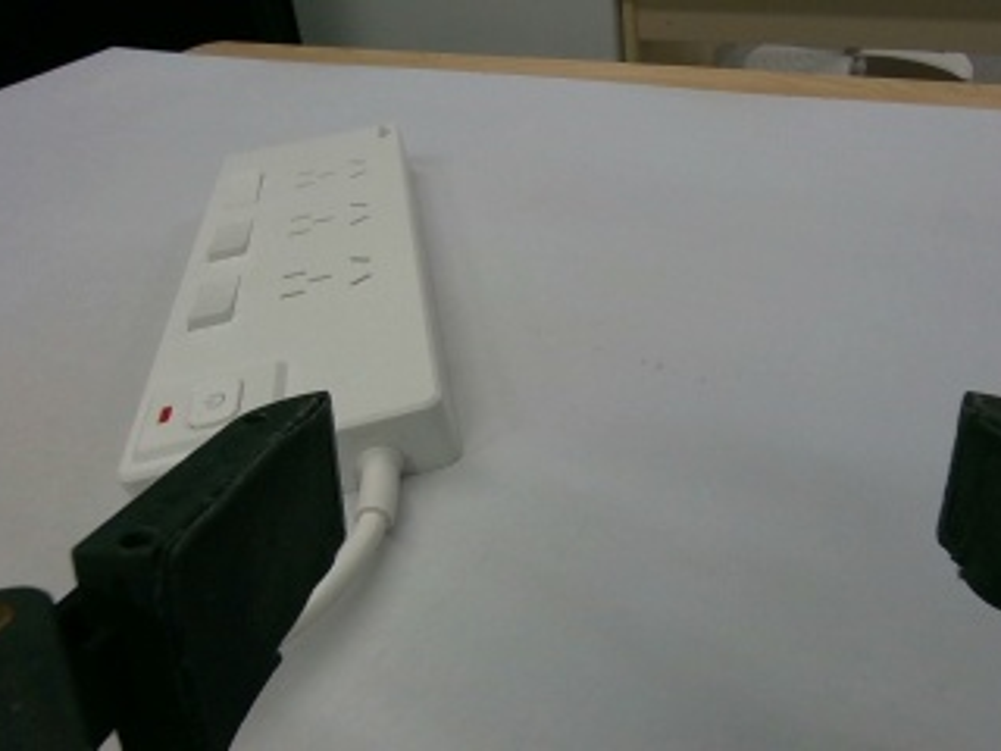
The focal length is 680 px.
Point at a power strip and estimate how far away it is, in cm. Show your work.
Pixel: (298, 295)
Edge pixels: (159, 347), (426, 295)
Span in pixels = √((426 − 159)² + (347 − 295)²) = 272 px
True span ≈ 8.6 cm
Distance = focal length × true span ÷ span in pixels = 680 × 8.6 ÷ 272 = 21.5 cm
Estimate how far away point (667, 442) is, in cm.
19.4
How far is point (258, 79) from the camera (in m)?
0.498
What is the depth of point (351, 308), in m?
0.218
